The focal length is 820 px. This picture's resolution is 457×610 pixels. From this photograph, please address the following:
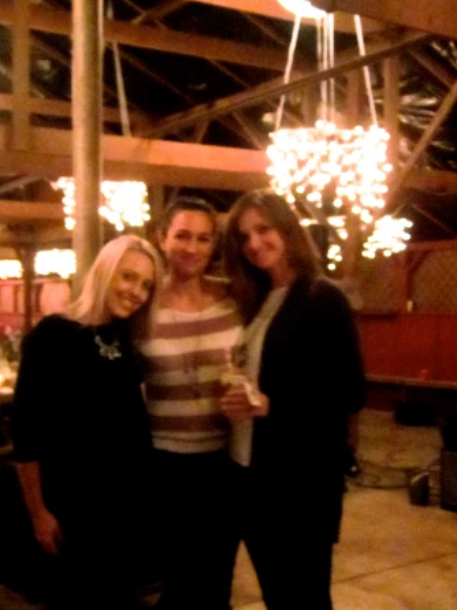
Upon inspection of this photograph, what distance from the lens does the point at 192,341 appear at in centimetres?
243

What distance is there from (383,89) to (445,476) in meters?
3.98

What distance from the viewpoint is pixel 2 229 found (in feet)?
44.1

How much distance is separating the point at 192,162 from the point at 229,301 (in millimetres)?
4913

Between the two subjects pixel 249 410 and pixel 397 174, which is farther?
pixel 397 174

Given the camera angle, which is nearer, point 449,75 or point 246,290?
point 246,290

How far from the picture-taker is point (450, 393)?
36.5 ft

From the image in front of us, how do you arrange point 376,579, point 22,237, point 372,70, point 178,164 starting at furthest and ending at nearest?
point 22,237, point 372,70, point 178,164, point 376,579

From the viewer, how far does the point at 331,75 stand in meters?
5.63

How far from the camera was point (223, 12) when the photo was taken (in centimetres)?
790

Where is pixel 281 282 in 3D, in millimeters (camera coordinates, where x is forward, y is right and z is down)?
(2459, 155, -65)

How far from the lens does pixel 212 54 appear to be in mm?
7709

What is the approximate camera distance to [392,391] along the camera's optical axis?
40.1 ft

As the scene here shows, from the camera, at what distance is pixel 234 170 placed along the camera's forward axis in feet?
24.7

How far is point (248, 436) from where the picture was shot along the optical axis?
236 centimetres

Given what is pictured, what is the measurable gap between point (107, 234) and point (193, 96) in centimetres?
197

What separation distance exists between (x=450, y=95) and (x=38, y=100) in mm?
4637

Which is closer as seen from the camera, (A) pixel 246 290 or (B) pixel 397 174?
(A) pixel 246 290

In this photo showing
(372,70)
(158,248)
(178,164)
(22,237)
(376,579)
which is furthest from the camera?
(22,237)

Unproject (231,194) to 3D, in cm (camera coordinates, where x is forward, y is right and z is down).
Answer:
(1273, 4, -167)

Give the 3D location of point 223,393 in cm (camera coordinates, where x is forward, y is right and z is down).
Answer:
(225, -1, 24)

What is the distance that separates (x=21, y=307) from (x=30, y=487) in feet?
53.5

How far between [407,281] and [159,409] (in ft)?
35.3
